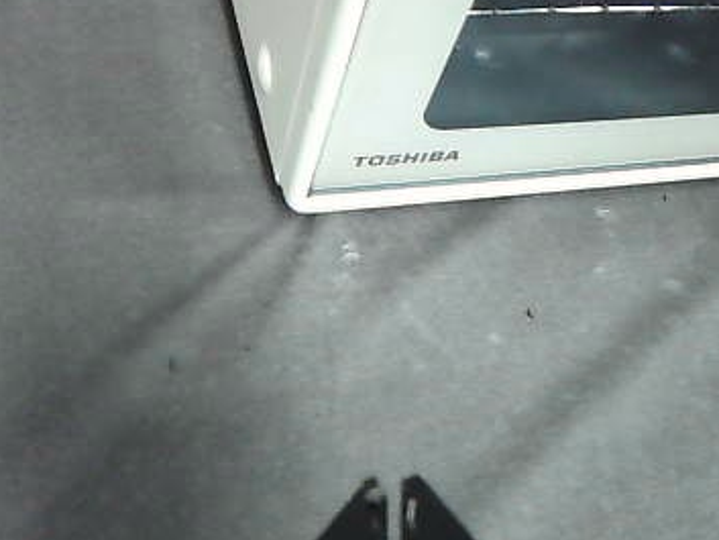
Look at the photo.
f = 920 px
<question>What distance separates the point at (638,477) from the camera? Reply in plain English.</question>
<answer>35 centimeters from the camera.</answer>
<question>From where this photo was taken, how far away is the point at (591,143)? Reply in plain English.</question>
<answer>I'd estimate 36 centimeters.</answer>
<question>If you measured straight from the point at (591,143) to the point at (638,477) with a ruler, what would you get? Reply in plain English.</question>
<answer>My estimate is 13 centimeters.</answer>
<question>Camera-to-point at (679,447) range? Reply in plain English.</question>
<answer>It's 36 centimeters away.</answer>
